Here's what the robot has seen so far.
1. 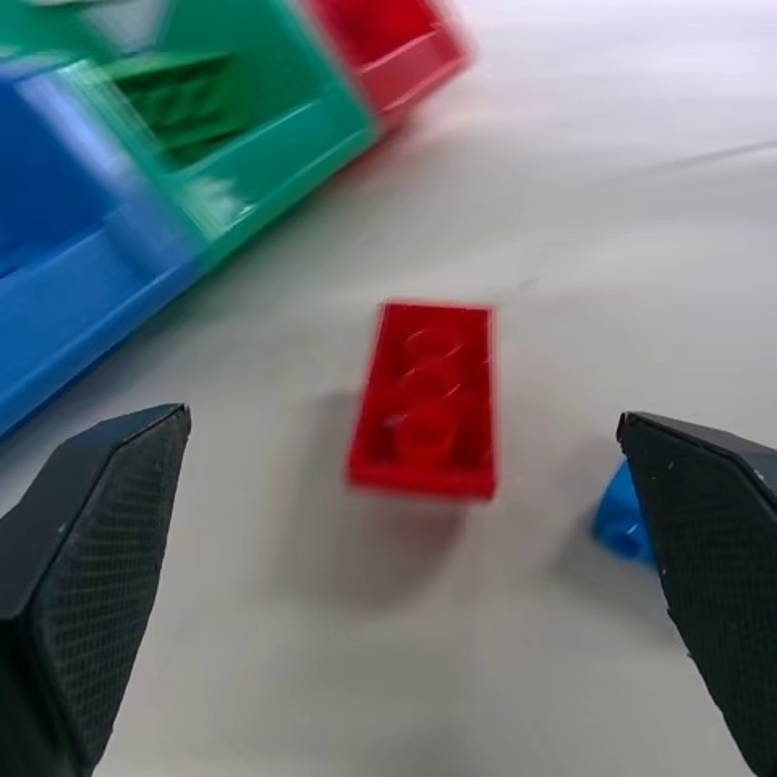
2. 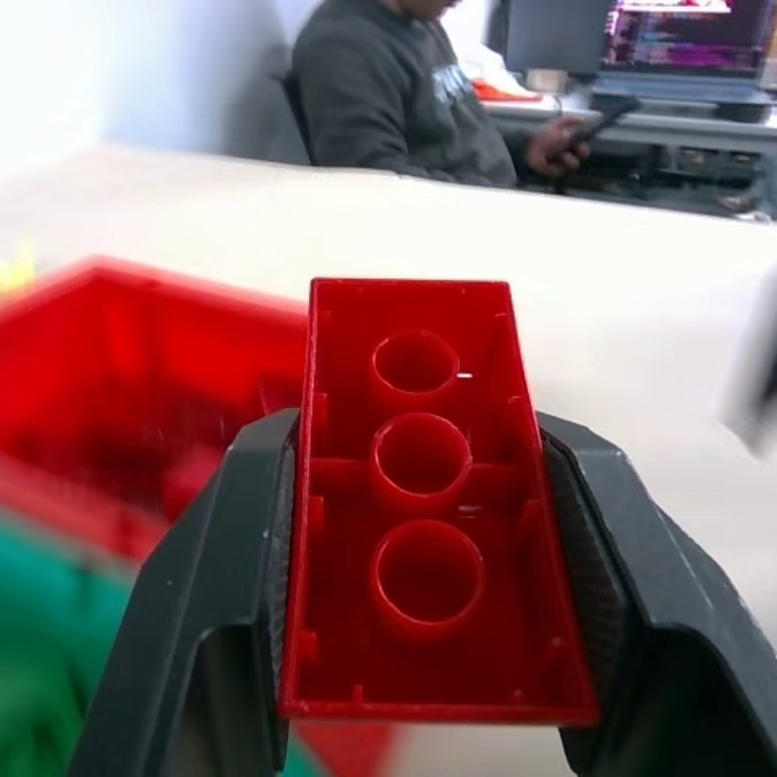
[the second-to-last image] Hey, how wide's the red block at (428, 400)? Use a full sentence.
To grasp the red block at (428, 400), the gripper must open about 3.0 cm.
